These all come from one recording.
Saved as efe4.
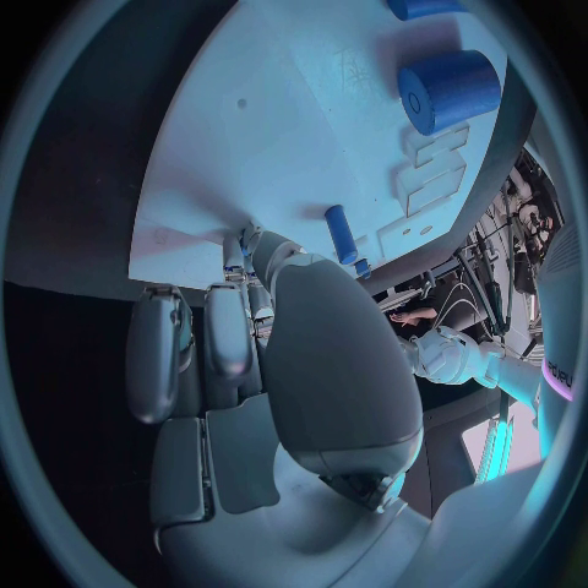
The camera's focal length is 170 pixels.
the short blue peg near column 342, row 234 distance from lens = 4.6 inches
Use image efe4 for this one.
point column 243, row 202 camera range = 4.2 inches
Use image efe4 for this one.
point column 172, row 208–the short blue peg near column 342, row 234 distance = 4.8 inches
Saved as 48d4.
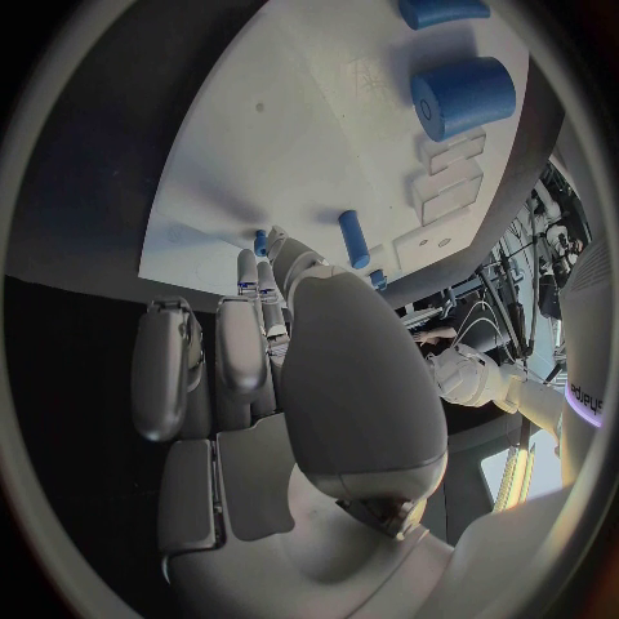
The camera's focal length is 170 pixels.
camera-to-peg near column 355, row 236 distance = 4.9 inches
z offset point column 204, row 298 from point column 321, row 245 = 2.0 inches
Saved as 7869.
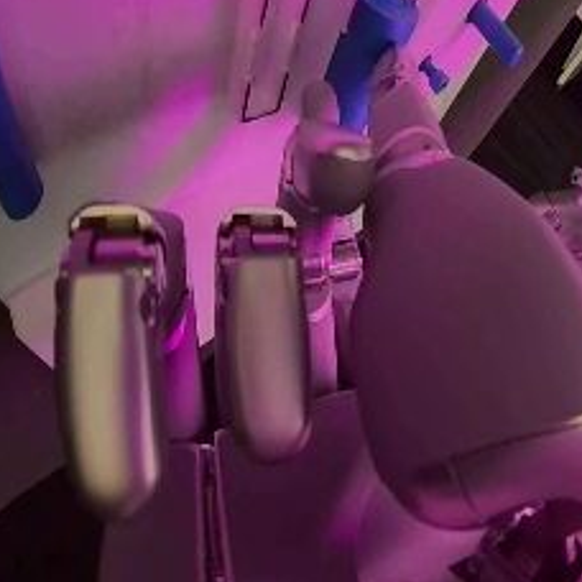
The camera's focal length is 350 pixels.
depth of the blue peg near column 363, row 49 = 4.3 inches
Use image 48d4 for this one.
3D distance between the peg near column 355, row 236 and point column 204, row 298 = 8.4 inches
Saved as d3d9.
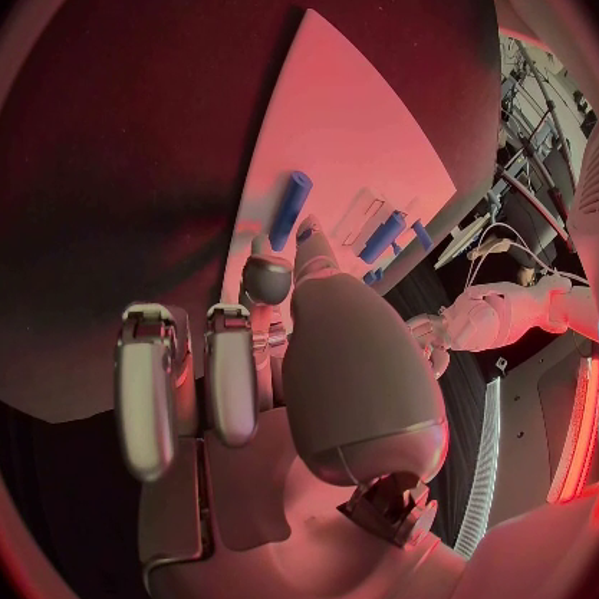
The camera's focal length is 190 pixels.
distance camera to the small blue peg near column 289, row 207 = 4.5 inches
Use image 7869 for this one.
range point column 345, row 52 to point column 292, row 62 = 0.8 inches
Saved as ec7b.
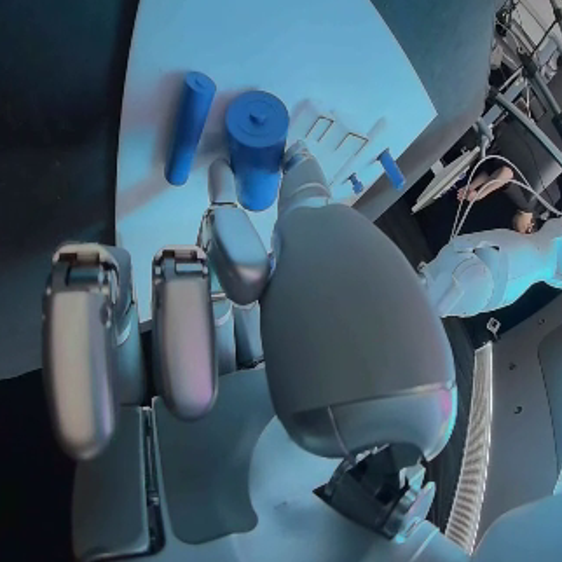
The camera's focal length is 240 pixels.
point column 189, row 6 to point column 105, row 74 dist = 1.6 inches
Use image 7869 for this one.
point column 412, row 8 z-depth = 4.1 inches
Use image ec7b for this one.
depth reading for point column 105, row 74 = 2.4 inches
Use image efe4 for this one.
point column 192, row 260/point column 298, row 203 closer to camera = Point column 298, row 203
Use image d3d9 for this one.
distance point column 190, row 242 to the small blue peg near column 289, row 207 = 2.7 inches
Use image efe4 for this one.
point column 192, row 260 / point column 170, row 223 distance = 2.3 inches
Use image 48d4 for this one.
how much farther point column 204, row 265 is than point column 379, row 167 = 2.2 inches
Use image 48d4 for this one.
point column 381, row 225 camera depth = 6.7 inches
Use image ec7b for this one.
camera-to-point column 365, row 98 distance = 6.2 inches
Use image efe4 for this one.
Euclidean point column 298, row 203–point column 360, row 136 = 2.4 inches
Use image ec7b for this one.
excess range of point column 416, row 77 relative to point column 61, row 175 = 3.5 inches
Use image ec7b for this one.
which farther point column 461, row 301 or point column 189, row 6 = Point column 461, row 301
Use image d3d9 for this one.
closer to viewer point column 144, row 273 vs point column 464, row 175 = Point column 144, row 273
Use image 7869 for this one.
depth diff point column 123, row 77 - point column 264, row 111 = -1.4 inches
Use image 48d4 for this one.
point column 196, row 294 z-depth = 8.3 inches
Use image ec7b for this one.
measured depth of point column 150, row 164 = 4.3 inches
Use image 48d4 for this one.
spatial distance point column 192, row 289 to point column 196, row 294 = 0.6 inches
